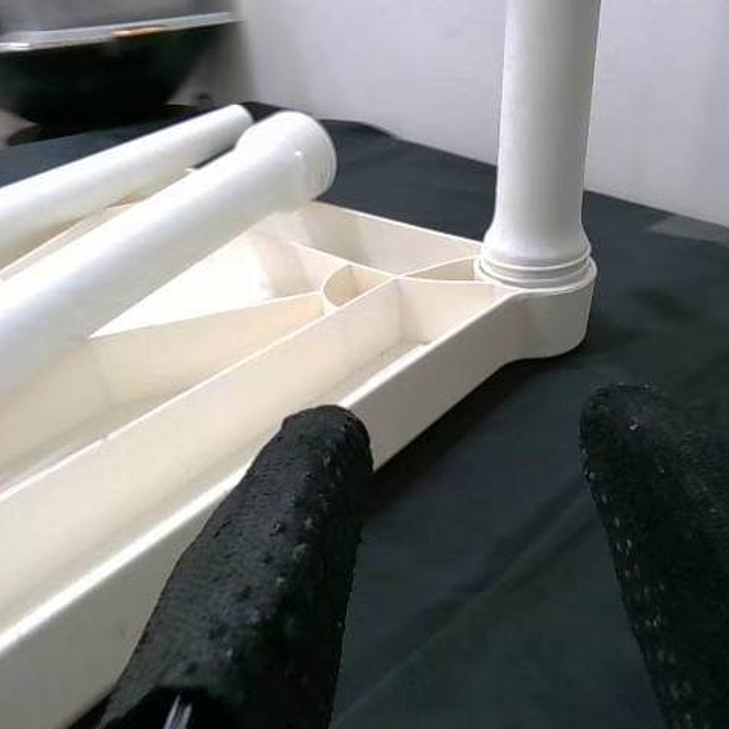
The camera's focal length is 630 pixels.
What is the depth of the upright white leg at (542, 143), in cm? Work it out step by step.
True size ~ 3.9 cm
Endpoints: (498, 141), (586, 145)
Size in the image = sqrt((586 - 498)**2 + (145 - 141)**2) = 88 px
Depth = focal length * true size / size in the image = 630 * 3.9 / 88 = 27.9 cm
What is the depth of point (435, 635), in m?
0.191
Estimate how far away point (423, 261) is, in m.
0.347
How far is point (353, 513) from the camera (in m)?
0.087
